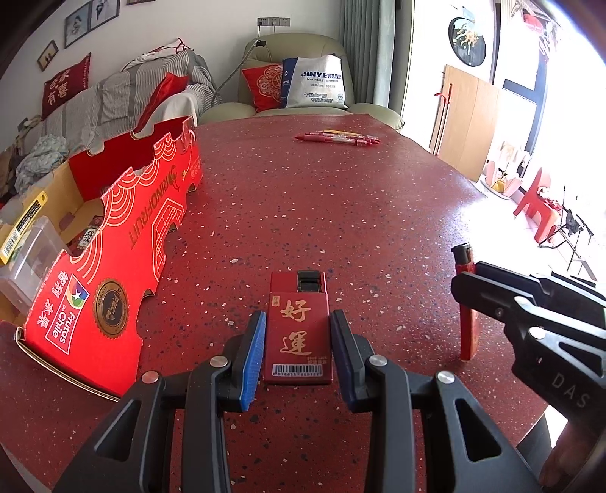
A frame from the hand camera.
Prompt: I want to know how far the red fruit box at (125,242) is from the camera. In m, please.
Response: 0.116 m

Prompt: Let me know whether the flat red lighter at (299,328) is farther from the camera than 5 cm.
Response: Yes

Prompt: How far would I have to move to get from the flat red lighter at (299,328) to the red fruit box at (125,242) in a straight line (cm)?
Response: 11.7 cm

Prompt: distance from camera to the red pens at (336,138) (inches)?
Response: 14.8 in

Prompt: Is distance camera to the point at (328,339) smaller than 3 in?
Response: No

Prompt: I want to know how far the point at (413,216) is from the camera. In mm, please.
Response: 229 mm

